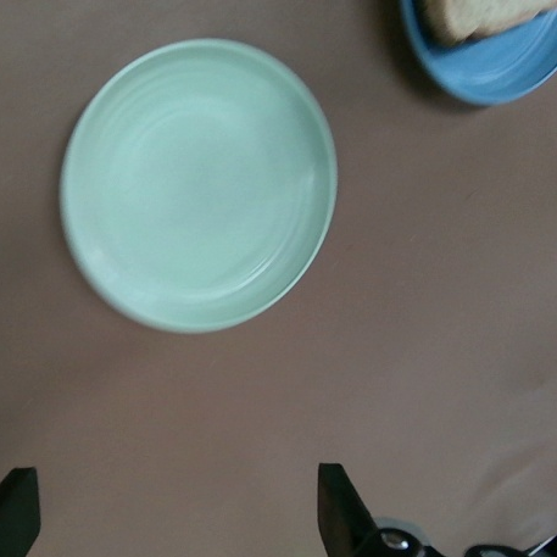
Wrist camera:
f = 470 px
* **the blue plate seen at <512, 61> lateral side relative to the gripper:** Right.
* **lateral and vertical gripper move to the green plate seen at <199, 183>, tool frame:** 0.1 cm right, 13.0 cm up.
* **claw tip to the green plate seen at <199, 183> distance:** 23.8 cm.
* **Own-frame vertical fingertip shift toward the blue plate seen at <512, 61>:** Up.
